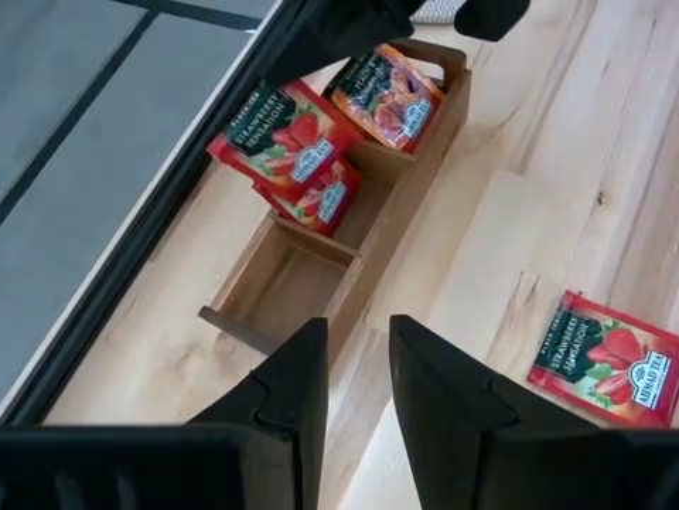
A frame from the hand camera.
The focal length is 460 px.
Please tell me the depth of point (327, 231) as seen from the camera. 33.3 cm
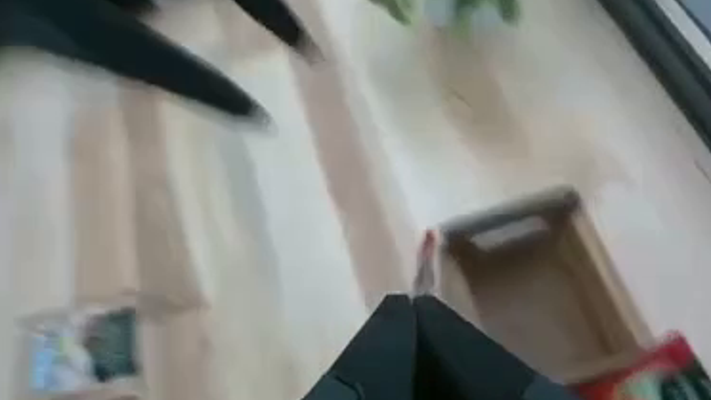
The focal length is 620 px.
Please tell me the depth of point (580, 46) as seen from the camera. 42.9 cm
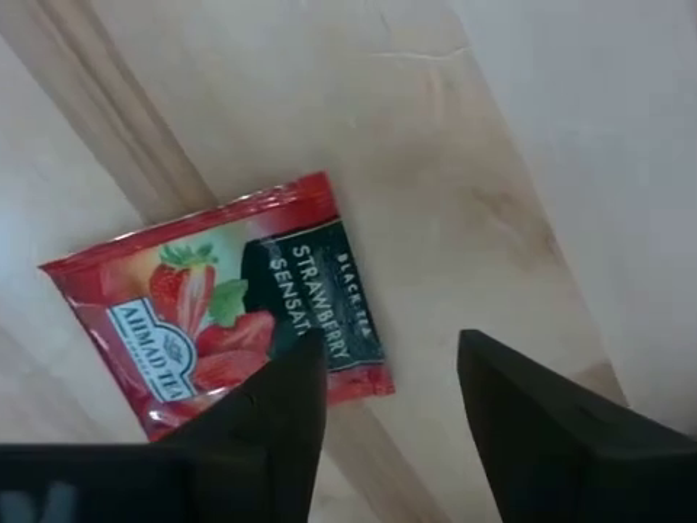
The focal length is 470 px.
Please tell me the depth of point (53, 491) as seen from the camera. 3.6 cm
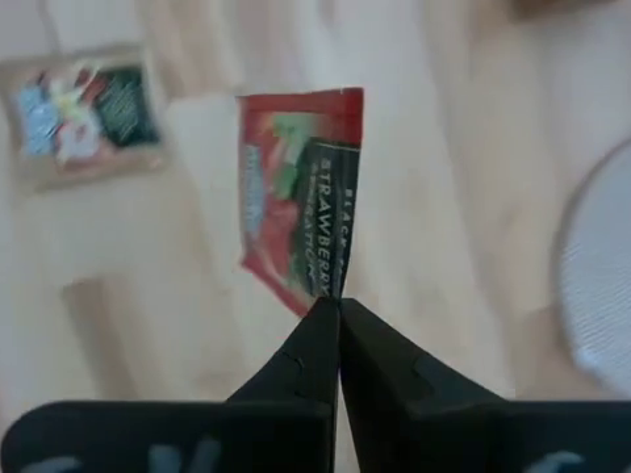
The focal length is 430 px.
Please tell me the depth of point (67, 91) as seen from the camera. 21.4 cm
